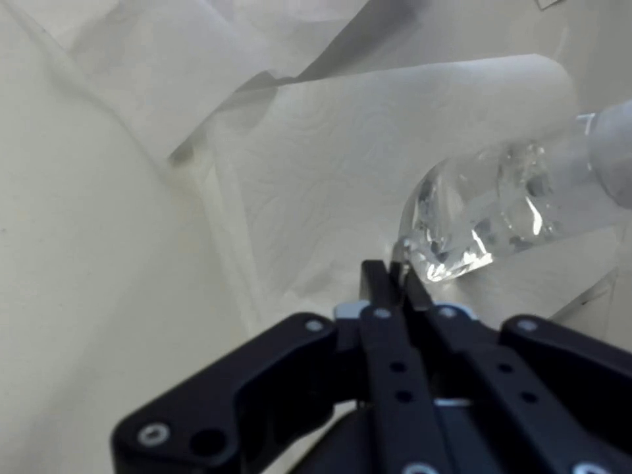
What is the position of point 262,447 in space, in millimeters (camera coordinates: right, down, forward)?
(-12, 45, 104)

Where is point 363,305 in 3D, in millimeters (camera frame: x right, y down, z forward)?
(13, 19, 135)

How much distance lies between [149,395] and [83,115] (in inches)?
4.82

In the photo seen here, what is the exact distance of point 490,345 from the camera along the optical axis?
10.8 cm

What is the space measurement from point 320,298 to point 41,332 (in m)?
0.12

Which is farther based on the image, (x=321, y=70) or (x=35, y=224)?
(x=321, y=70)

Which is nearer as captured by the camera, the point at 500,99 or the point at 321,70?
the point at 321,70

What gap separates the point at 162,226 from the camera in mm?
213

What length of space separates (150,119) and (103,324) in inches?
3.53

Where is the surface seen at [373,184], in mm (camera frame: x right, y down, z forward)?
(31, -29, 267)

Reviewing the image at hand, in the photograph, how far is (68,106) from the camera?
0.667ft

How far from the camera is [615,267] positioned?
0.37 meters

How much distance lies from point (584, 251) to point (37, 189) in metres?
0.34

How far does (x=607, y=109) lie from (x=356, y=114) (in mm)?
117

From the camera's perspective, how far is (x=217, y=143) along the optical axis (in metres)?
0.21

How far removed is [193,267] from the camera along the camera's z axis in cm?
21.6

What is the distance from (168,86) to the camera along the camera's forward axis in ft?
0.67

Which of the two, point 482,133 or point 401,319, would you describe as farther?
point 482,133

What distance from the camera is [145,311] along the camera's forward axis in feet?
0.66

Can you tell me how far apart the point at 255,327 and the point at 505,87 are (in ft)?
0.79

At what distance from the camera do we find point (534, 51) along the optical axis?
37.9 cm

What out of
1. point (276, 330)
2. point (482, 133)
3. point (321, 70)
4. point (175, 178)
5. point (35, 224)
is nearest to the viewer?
point (276, 330)

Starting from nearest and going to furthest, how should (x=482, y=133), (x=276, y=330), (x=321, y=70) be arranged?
1. (x=276, y=330)
2. (x=321, y=70)
3. (x=482, y=133)
